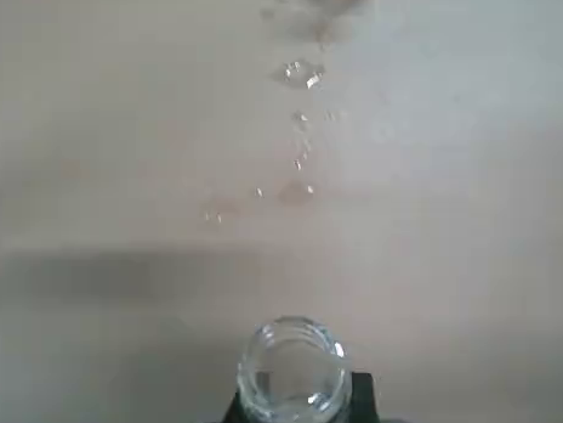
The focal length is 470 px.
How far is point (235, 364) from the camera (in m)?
0.27
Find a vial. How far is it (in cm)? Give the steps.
Pixel: (293, 370)
Endpoints: (240, 398), (350, 398)
Apparent size = 350 - 240 = 110 px
Physical size ≈ 3.0 cm
Depth = focal length * physical size / apparent size = 470 * 3.0 / 110 = 12.8 cm
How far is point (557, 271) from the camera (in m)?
0.30
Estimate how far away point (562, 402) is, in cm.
25.7
